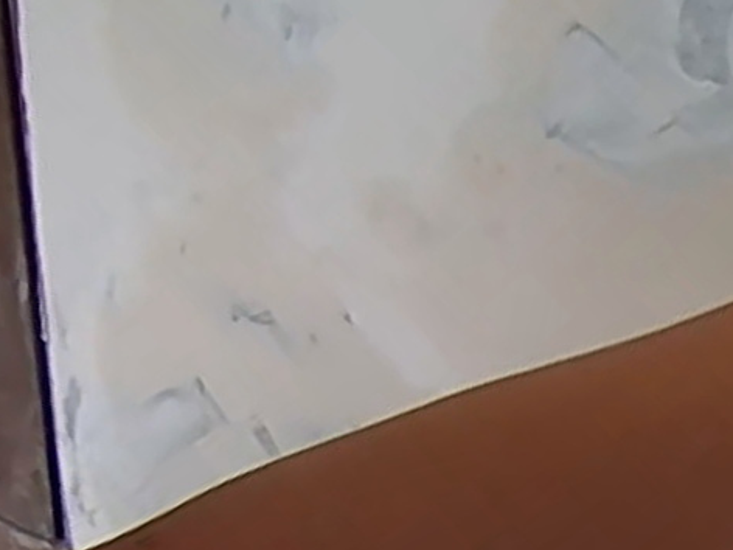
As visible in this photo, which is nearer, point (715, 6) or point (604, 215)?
point (715, 6)

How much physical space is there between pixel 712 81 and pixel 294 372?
0.191 metres

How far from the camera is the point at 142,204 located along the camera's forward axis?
19.09 inches

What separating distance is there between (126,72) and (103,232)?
7.5cm

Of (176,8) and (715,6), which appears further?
(176,8)

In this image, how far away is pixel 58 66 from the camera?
490 millimetres

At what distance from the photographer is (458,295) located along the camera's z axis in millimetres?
413

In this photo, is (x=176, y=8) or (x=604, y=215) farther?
(x=176, y=8)

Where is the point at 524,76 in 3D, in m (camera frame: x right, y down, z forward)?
(0.048, -0.060, 0.373)

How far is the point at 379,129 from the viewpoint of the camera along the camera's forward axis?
1.345 ft

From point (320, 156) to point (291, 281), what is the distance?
50mm

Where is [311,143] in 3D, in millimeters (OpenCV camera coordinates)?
(-20, -46, 429)

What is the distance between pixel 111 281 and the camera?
0.507m

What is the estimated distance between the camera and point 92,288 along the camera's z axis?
20.36 inches

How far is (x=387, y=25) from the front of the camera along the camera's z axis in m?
0.393

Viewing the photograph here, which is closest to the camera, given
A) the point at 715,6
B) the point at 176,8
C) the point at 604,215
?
the point at 715,6

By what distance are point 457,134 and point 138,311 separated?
6.86 inches

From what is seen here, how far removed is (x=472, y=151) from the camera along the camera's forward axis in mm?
389

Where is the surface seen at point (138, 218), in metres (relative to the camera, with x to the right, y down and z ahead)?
(-0.092, -0.023, 0.488)

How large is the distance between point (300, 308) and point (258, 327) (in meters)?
0.024

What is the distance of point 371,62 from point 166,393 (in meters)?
0.177

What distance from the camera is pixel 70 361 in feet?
1.769

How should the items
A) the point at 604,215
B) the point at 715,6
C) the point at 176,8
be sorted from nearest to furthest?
the point at 715,6
the point at 604,215
the point at 176,8
